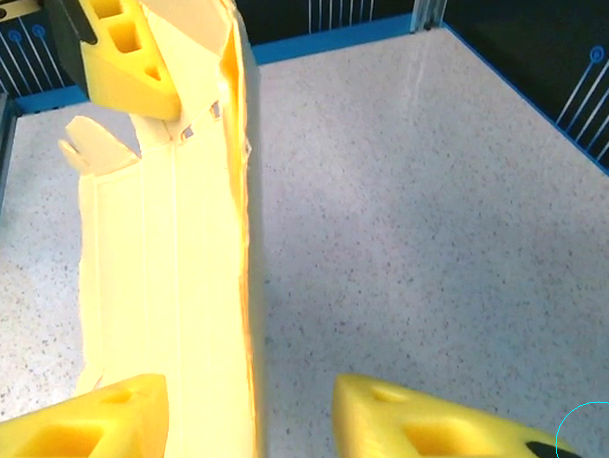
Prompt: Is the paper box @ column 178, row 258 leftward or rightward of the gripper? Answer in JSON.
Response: {"estimate": "left"}

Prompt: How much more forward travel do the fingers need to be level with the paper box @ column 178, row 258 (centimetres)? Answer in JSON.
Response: {"estimate_cm": 10.3}

